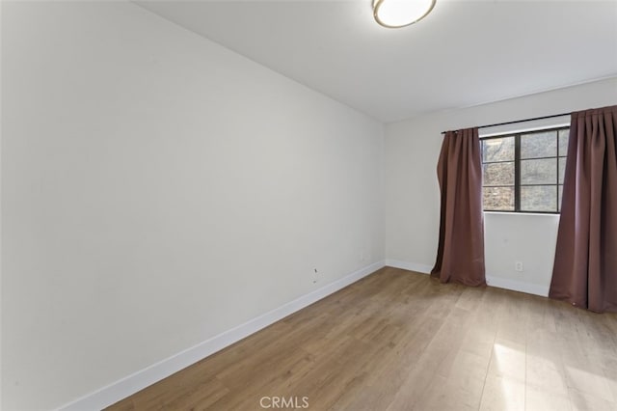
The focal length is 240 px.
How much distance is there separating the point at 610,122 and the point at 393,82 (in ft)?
7.46

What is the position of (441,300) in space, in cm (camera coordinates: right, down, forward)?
(160, 115, 289)

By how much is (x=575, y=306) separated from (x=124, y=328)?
433 cm

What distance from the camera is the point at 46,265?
51.1 inches

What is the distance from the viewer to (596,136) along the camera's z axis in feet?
8.50

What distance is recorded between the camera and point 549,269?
2934 mm

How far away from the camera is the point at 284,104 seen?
8.32ft

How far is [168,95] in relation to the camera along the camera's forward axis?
1.71 meters

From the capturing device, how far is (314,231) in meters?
2.91

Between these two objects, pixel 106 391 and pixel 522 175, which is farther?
pixel 522 175

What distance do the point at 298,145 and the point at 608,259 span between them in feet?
11.6

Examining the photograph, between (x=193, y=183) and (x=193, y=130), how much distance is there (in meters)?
0.41

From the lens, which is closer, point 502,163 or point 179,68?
point 179,68

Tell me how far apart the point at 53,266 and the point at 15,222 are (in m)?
0.28

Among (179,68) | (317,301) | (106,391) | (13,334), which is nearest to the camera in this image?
(13,334)

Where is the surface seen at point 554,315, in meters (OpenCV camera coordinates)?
(2.59, 1.15, 2.52)

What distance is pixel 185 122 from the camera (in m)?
1.80

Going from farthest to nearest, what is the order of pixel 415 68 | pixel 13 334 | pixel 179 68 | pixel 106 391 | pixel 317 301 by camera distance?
pixel 317 301 → pixel 415 68 → pixel 179 68 → pixel 106 391 → pixel 13 334

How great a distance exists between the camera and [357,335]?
2215mm

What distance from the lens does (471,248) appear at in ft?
10.9

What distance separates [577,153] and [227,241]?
12.7 ft

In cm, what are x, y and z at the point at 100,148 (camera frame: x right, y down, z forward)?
(-126, -35, 145)

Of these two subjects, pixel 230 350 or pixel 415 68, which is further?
pixel 415 68
